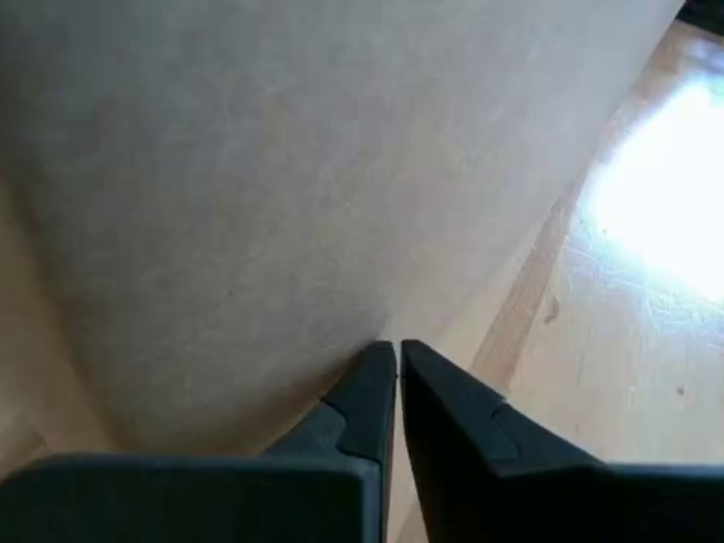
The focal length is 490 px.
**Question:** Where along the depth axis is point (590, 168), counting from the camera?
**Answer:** 28.9 centimeters

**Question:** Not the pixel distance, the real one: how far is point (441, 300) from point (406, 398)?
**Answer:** 5.5 centimeters

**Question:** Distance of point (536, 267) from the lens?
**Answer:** 22.5 centimeters

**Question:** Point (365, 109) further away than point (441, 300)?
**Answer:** no

